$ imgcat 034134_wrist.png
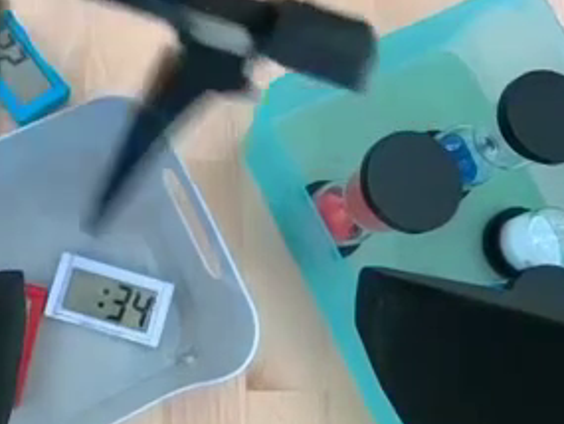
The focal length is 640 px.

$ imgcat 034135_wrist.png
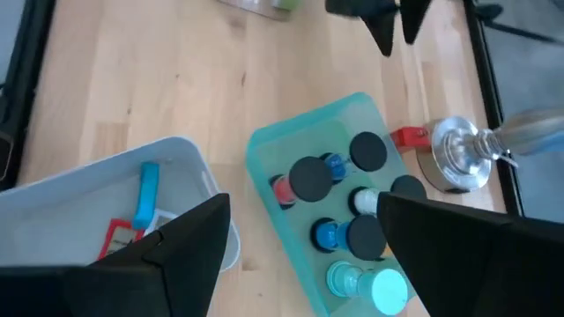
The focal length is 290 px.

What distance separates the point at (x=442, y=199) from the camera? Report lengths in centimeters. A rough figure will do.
Relative to the camera, the point at (x=442, y=199) sits at a depth of 47 cm.
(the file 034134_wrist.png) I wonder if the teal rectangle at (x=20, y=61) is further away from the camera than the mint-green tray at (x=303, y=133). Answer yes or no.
no
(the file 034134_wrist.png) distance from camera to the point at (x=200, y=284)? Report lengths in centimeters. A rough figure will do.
Seen from the camera, the point at (x=200, y=284) lies at a depth of 33 cm.
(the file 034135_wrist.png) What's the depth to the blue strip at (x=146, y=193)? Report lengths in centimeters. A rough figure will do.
Relative to the camera, the blue strip at (x=146, y=193) sits at a depth of 29 cm.
